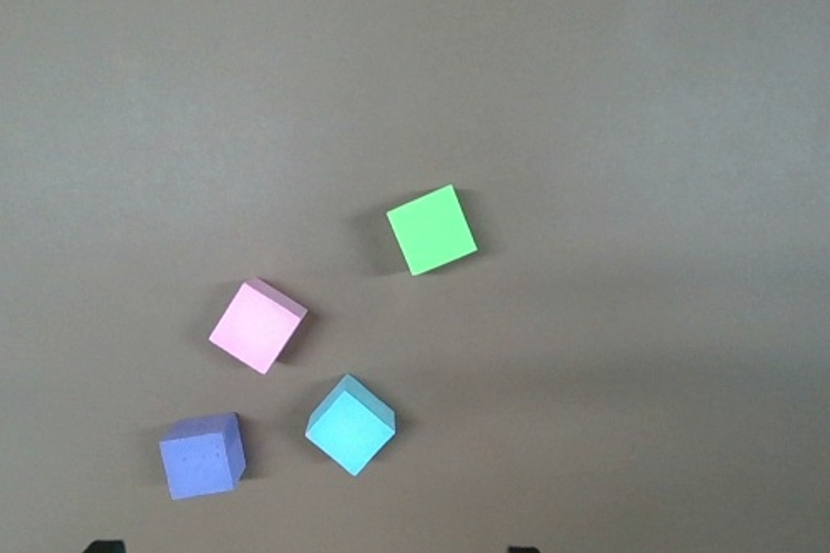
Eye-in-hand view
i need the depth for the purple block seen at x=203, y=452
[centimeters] 61.3 cm
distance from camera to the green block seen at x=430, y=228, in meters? 0.552 m
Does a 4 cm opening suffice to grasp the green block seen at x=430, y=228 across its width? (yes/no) no
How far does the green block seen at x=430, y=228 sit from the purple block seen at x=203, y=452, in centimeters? 29.8 cm
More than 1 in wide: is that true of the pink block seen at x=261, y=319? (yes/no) yes
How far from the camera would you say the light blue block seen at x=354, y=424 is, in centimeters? 59.2 cm
